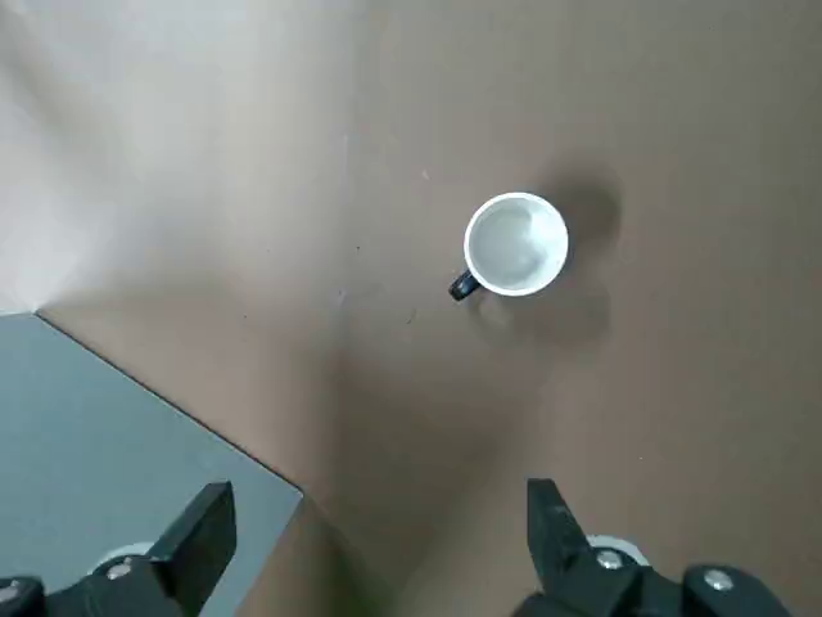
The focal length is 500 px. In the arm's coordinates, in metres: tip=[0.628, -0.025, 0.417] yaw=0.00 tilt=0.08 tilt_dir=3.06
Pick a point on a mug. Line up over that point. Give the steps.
Mug: at (514, 244)
Spot straight below the gripper: (436, 319)
Offset right in the image ≈ 0.085 m
Offset up in the image ≈ 0.082 m
Image right, in the arm's axes = (cos(yaw), sin(yaw)) = (cos(0.00), sin(0.00)) = (1.000, 0.000)
Image up, in the arm's axes = (-sin(yaw), cos(yaw)) = (0.000, 1.000)
Move = offset right * image right + offset up * image up = 0.085 * (1.000, 0.000) + 0.082 * (0.000, 1.000) = (0.085, 0.082) m
Goal = tip + move = (0.628, -0.025) + (0.085, 0.082) = (0.713, 0.057) m
Distance to move = sqrt(0.085^2 + 0.082^2) = 0.118 m
Already lined up (within 0.02 m)? 0.118 >= 0.02, so no
